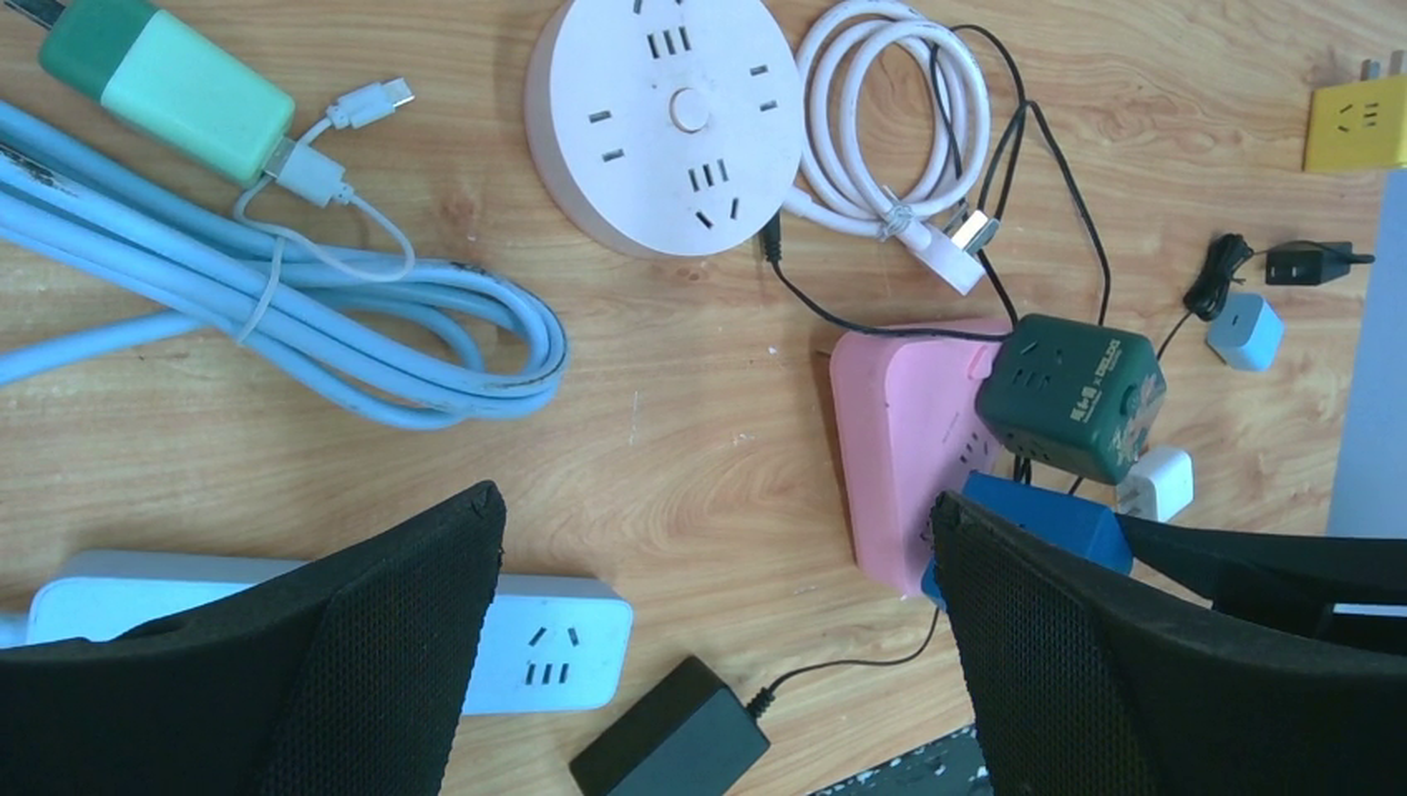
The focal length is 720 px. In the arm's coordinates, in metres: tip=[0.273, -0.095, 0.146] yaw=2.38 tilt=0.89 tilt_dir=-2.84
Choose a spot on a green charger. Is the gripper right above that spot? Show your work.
Green charger: pixel (120, 50)
Where the gripper would land: (529, 411)
Gap right in the image ~ -0.105 m
Gap up in the image ~ 0.096 m
Image right, in the arm's axes = (cos(yaw), sin(yaw)) = (cos(2.38), sin(2.38)) = (-0.724, 0.690)
Image up, in the arm's axes = (-sin(yaw), cos(yaw)) = (-0.690, -0.724)
Move = gap right * image right + gap up * image up = -0.105 * (-0.724, 0.690) + 0.096 * (-0.690, -0.724) = (0.010, -0.142) m
Goal = tip + move = (0.273, -0.095) + (0.010, -0.142) = (0.283, -0.237) m
Length of the move = sqrt(0.010**2 + (-0.142)**2) = 0.142 m
Lined up (within 0.02 m)? 0.142 >= 0.02, so no
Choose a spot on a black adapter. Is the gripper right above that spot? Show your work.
Black adapter: pixel (686, 742)
Where the gripper would land: (529, 411)
Gap right in the image ~ 0.055 m
Gap up in the image ~ -0.136 m
Image right, in the arm's axes = (cos(yaw), sin(yaw)) = (cos(2.38), sin(2.38)) = (-0.724, 0.690)
Image up, in the arm's axes = (-sin(yaw), cos(yaw)) = (-0.690, -0.724)
Move = gap right * image right + gap up * image up = 0.055 * (-0.724, 0.690) + (-0.136) * (-0.690, -0.724) = (0.054, 0.136) m
Goal = tip + move = (0.273, -0.095) + (0.054, 0.136) = (0.327, 0.041) m
Length of the move = sqrt(0.054**2 + 0.136**2) = 0.146 m
Lined up (within 0.02 m)? 0.146 >= 0.02, so no
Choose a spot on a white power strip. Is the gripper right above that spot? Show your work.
White power strip: pixel (555, 637)
Where the gripper would land: (529, 411)
Gap right in the image ~ 0.001 m
Gap up in the image ~ -0.079 m
Image right, in the arm's axes = (cos(yaw), sin(yaw)) = (cos(2.38), sin(2.38)) = (-0.724, 0.690)
Image up, in the arm's axes = (-sin(yaw), cos(yaw)) = (-0.690, -0.724)
Move = gap right * image right + gap up * image up = 0.001 * (-0.724, 0.690) + (-0.079) * (-0.690, -0.724) = (0.054, 0.058) m
Goal = tip + move = (0.273, -0.095) + (0.054, 0.058) = (0.327, -0.037) m
Length of the move = sqrt(0.054**2 + 0.058**2) = 0.079 m
Lined up (within 0.02 m)? 0.079 >= 0.02, so no
